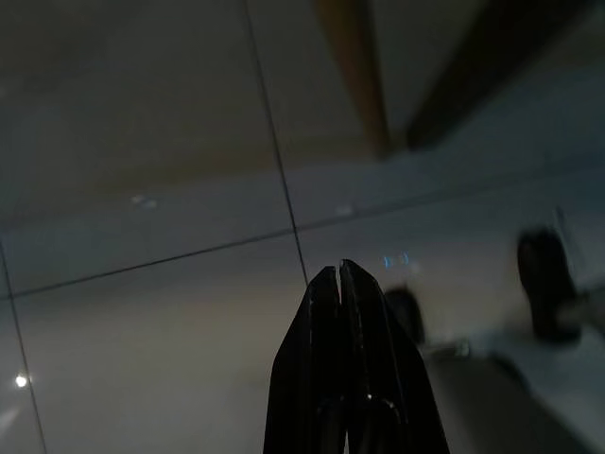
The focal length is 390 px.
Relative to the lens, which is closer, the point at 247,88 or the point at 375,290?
the point at 375,290

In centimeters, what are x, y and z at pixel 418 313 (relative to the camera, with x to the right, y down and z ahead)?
(18.3, 14.4, 62.0)

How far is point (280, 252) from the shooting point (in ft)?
2.169

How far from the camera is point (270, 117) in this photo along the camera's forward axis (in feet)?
2.265

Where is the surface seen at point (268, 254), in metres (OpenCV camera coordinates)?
(-0.068, 0.050, 0.665)

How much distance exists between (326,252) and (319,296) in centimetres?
55.7

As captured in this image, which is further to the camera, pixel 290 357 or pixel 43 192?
pixel 43 192

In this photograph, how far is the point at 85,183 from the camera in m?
0.843

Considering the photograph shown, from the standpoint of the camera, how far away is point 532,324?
0.609 m

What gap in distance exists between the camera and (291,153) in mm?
673

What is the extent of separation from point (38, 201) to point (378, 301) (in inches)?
39.42

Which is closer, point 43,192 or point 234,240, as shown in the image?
point 234,240

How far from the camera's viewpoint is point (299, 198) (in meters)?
0.662

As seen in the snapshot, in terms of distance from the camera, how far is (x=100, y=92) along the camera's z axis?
0.859m

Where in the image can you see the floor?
(143, 313)

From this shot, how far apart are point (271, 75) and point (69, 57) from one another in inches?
20.99

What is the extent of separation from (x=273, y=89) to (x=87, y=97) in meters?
0.482

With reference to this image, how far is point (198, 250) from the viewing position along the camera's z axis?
0.707 m
